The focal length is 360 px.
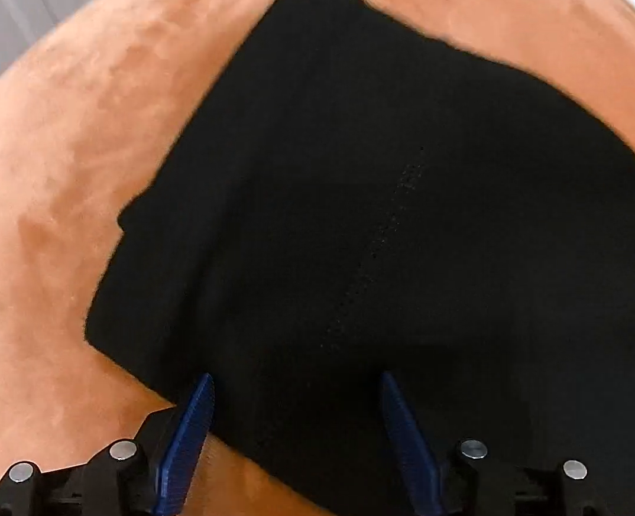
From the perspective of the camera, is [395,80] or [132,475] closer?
[132,475]

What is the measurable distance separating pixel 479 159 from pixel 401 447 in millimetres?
118

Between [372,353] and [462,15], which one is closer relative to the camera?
[372,353]

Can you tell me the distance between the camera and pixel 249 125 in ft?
0.441

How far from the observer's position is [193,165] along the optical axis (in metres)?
0.128

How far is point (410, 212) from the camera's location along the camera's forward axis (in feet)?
0.431

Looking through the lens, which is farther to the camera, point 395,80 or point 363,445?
point 395,80

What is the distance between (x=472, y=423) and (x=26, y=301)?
6.63 inches

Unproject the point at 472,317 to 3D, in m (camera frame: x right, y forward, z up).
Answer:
(0.056, 0.122, -0.020)

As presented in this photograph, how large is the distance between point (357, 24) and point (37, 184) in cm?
16.3

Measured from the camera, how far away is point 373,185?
0.132 meters

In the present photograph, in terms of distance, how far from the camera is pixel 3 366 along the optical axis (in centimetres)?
9.4

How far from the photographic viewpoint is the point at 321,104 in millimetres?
140

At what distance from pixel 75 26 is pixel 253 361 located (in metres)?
0.218

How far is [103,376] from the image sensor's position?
0.331 ft

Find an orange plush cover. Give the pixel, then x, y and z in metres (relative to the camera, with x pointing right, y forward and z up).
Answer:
(55,157), at (-0.110, 0.123, 0.046)

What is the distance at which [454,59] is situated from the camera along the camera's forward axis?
0.154 meters

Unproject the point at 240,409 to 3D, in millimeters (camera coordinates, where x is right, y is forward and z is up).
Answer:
(-24, 104, -47)
